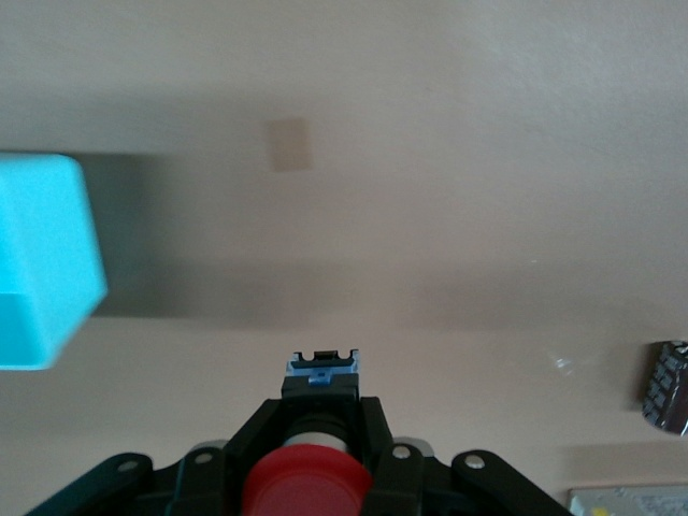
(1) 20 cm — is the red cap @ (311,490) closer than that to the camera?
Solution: Yes.
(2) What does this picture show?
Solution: It shows a black gripper with a round red part above a pale, plain surface, with a bright blue object on the left and a few partly visible items on the right.
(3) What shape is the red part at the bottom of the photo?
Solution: It is round.
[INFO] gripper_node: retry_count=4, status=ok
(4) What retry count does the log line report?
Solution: The log line reports a retry count of 4.
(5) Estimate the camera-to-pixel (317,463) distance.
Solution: The camera is 11.0 cm from pixel (317,463).
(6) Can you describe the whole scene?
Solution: A black gripper with a red part reaches in from the bottom edge over a pale grey-beige surface. A bright blue, boxy object sits at the left edge, while a dark item with light markings and part of a pale item are at the lower right. Soft shadows and a small tan square mark the otherwise mostly empty surface.
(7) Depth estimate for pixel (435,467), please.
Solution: I'd estimate 10.7 cm.
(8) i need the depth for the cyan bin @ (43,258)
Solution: Close to 21.2 cm.
